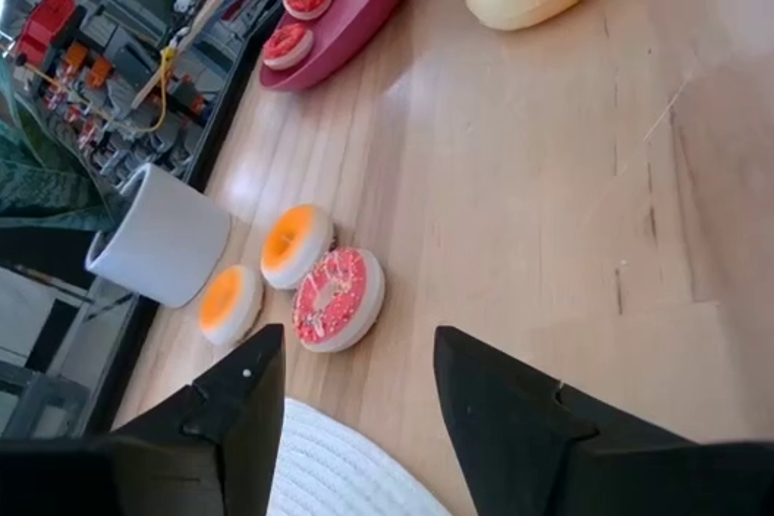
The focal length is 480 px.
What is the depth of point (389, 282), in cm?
20.5
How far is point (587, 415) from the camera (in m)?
0.064
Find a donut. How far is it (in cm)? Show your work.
Position in the image: (339, 295)
Endpoints: (300, 339), (377, 263)
Apparent size = √((377 - 300)² + (339 - 263)²) = 108 px
Actual size ≈ 4.6 cm
Depth = focal length × actual size / apparent size = 480 × 4.6 / 108 = 20.4 cm
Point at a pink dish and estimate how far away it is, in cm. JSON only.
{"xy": [346, 28], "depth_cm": 31.9}
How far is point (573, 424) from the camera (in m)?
0.062
